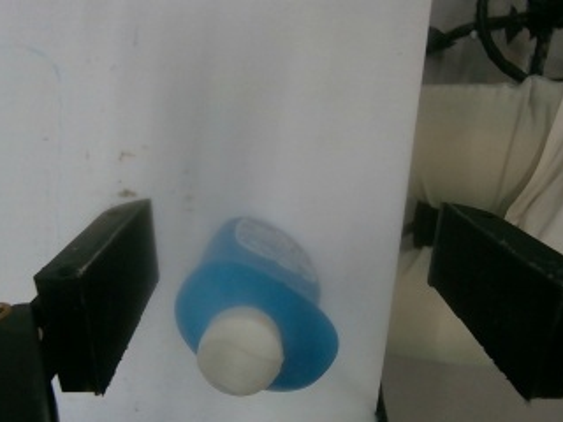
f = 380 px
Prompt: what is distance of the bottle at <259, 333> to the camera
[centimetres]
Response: 14.5cm

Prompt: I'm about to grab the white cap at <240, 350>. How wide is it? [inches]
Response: 1.3in

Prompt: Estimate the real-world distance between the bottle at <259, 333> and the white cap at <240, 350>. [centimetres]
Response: 1.0cm

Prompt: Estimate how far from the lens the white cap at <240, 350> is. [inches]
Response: 5.5in

